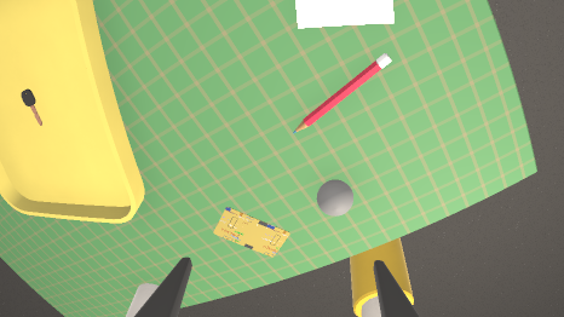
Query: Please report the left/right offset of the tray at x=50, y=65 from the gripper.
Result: Left by 11.3 inches.
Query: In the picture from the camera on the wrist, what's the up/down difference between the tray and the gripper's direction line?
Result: Up by 0.1 inches.
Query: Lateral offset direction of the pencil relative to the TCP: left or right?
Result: Right.
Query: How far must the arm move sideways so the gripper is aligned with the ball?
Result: Right by 1.4 inches.
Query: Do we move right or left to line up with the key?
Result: Left.
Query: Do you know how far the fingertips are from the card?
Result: 13.7 inches.
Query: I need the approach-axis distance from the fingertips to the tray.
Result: 10.1 inches.
